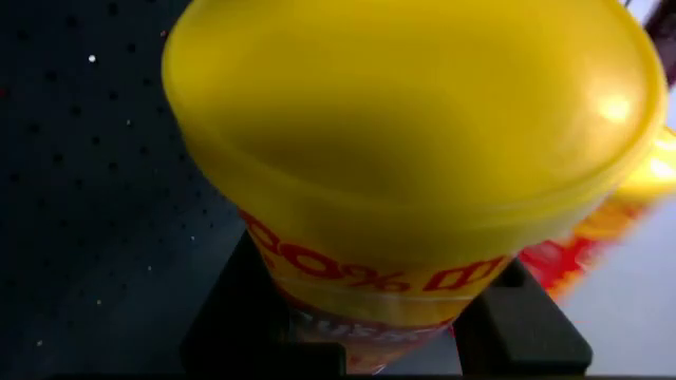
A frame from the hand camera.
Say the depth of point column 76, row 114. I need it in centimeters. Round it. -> It's roughly 24 cm from the lens.
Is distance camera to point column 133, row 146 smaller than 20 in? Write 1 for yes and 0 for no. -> 1
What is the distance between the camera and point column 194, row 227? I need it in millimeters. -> About 369 mm.
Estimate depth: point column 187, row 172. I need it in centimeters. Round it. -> Close to 33 cm.
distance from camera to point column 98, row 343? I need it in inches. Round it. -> It's 12 in away.
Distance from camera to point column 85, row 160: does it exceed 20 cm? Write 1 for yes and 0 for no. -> 1
